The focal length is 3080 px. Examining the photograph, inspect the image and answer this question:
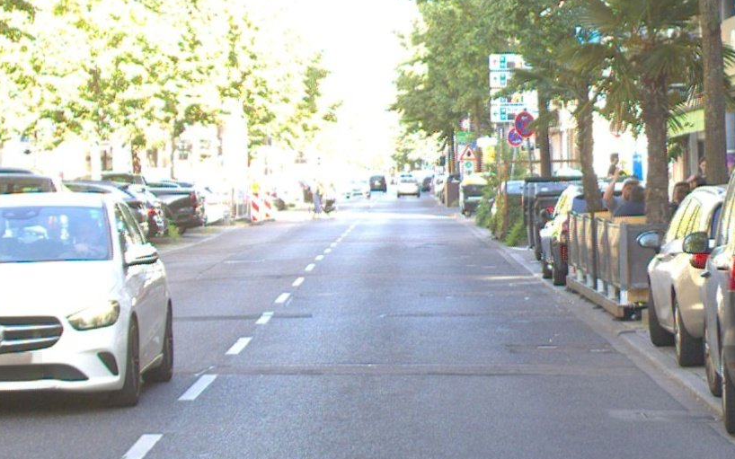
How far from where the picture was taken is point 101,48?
78522 mm

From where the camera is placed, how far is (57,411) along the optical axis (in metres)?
21.3

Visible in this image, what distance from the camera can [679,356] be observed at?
26.6 meters

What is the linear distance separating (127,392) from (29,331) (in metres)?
1.69

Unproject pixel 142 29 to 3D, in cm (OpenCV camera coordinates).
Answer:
(-575, -508, 7891)

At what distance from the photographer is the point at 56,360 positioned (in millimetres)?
21378

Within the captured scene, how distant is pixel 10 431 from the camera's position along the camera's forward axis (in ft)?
64.8

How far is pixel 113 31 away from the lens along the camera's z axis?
79277mm

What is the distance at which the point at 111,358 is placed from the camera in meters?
21.5

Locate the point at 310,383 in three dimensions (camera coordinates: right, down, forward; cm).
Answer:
(-43, 116, 2353)

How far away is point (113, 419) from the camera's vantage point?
20.2 metres

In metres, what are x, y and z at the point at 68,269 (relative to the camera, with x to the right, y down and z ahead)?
(-2.13, 0.28, 22.09)

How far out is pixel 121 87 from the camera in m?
79.7
